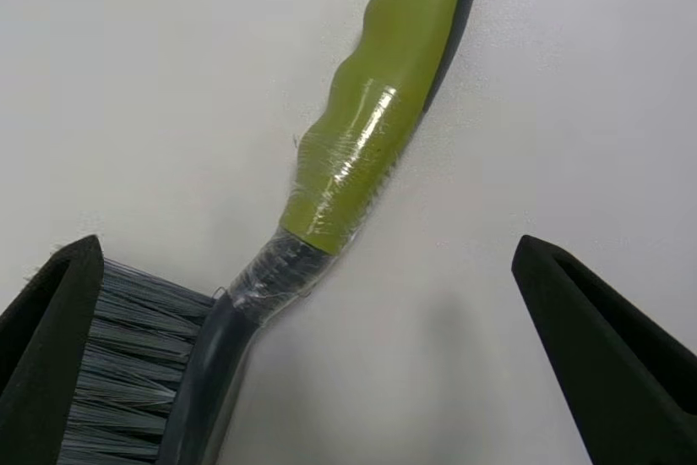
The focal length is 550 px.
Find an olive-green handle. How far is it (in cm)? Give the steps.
Position in the image: (354, 141)
Edges: (334, 79), (418, 121)
Apparent span = sqrt((418 - 334)^2 + (121 - 79)^2) = 94 px
Physical span ≈ 2.7 cm
Depth = focal length * physical span / apparent span = 550 * 2.7 / 94 = 15.8 cm
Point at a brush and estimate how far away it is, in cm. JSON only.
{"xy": [170, 333], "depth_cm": 17.3}
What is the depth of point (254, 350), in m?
0.206
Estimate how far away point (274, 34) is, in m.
0.181
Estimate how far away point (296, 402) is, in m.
0.206
